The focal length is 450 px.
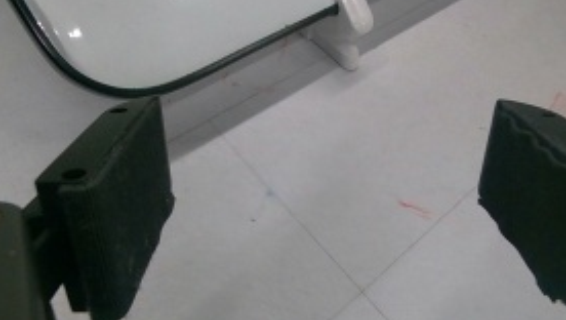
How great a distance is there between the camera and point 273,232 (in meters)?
0.16

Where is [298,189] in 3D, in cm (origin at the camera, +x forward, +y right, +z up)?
(17.3, 0.6, -1.2)

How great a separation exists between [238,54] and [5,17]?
0.395ft

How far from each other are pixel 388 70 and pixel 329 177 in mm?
71

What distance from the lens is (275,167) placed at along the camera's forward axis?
17.8cm

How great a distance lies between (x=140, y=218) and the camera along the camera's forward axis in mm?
90

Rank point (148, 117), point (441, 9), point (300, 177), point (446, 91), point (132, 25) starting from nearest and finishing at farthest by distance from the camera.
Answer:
point (148, 117) < point (132, 25) < point (300, 177) < point (446, 91) < point (441, 9)

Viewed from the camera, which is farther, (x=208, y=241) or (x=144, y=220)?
(x=208, y=241)

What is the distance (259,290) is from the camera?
0.492ft

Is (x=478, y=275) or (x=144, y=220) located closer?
(x=144, y=220)

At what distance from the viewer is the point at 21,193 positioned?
0.16 m

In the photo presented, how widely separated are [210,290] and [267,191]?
4.3cm

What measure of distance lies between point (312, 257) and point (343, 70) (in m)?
0.10

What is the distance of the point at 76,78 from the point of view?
14.2cm

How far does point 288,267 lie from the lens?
0.15 m

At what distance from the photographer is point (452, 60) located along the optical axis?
0.738ft

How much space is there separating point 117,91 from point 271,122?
6.5 centimetres

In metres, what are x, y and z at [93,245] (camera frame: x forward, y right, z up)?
(0.076, -0.032, -0.014)

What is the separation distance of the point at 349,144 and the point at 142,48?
89 mm

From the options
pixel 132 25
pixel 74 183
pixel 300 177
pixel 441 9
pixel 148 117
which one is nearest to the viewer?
pixel 74 183

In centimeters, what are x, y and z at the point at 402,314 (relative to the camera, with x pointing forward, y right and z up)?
(15.0, 4.1, -5.3)

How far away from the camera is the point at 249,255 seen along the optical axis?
0.513 feet

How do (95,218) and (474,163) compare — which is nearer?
(95,218)
